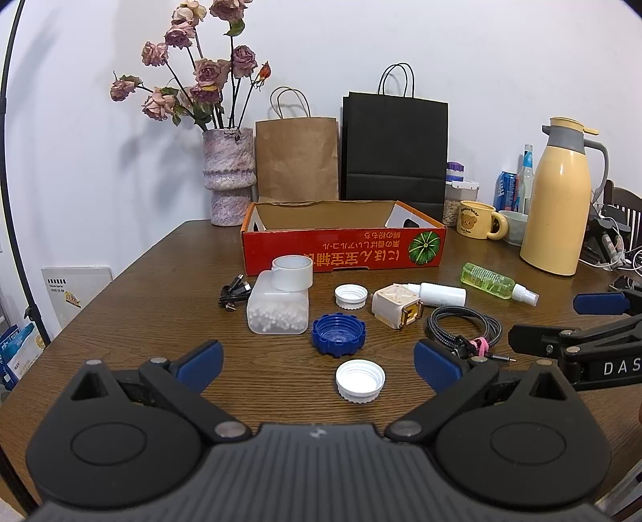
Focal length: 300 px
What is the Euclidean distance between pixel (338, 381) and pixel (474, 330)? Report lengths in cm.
19.0 cm

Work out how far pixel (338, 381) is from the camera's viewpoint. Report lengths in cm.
23.2 cm

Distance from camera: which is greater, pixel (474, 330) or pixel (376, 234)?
pixel (376, 234)

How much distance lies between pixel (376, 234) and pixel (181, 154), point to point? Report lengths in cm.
61.9 cm

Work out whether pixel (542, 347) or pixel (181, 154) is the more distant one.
pixel (181, 154)

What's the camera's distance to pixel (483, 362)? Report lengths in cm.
8.9 cm

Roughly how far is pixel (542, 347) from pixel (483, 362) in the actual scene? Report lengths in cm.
8.7 cm

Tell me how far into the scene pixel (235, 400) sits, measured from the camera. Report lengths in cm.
22.5 cm

